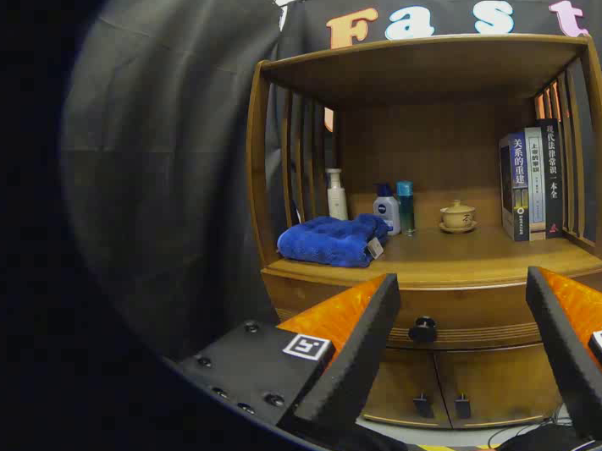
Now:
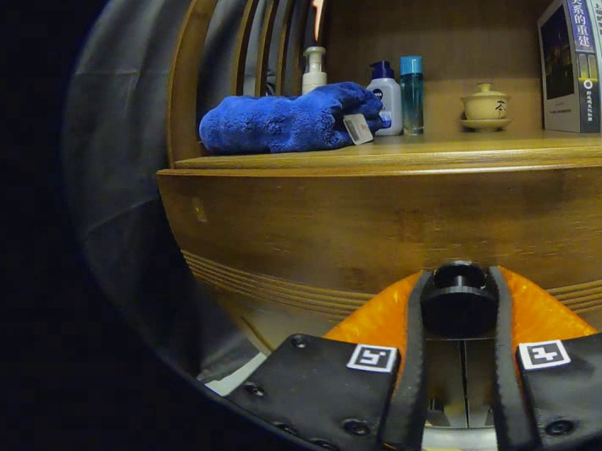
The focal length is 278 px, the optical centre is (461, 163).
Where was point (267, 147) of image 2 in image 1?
[329, 263]
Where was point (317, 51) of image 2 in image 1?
[335, 172]
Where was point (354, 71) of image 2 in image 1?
[362, 182]
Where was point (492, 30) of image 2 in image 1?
[464, 149]
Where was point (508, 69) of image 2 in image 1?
[476, 179]
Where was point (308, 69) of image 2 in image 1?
[331, 186]
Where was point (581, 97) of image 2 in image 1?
[515, 219]
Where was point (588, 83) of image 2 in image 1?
[520, 210]
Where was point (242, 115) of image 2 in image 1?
[312, 247]
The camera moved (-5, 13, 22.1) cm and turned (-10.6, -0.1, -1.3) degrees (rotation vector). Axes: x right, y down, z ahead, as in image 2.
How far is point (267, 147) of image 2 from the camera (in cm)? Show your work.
In image 1: (329, 263)
Lens distortion: too large to triangulate
Depth ≈ 20.2 cm
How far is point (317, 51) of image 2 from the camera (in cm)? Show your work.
In image 1: (335, 172)
Lens distortion: too large to triangulate
Depth ≈ 40.5 cm
